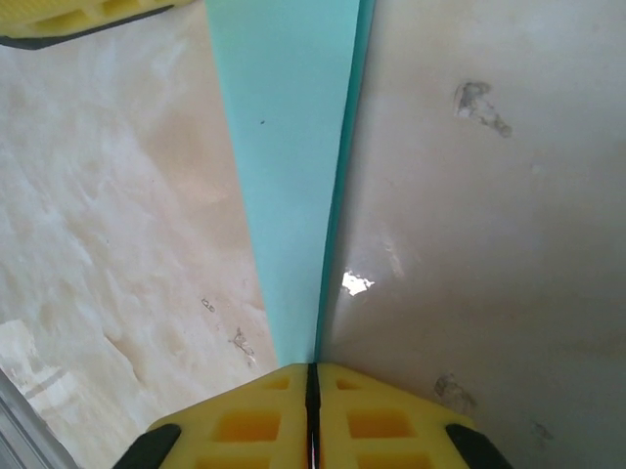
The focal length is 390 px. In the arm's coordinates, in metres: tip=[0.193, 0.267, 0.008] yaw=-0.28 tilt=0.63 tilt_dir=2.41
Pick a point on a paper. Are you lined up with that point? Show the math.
Paper: pixel (289, 147)
Spot straight below the gripper: (319, 381)
Gap right in the picture: about -0.008 m
Gap up in the picture: about 0.056 m
Picture right, in the arm's axes = (cos(yaw), sin(yaw)) = (cos(-0.28), sin(-0.28)) = (0.961, -0.276)
Picture up, in the arm's axes = (-sin(yaw), cos(yaw)) = (0.276, 0.961)
Move = gap right * picture right + gap up * picture up = -0.008 * (0.961, -0.276) + 0.056 * (0.276, 0.961) = (0.008, 0.056) m
Target = tip + move = (0.193, 0.267) + (0.008, 0.056) = (0.201, 0.323) m
Distance to move = sqrt(0.008^2 + 0.056^2) = 0.057 m
Lined up (within 0.02 m)? 0.057 >= 0.02, so no
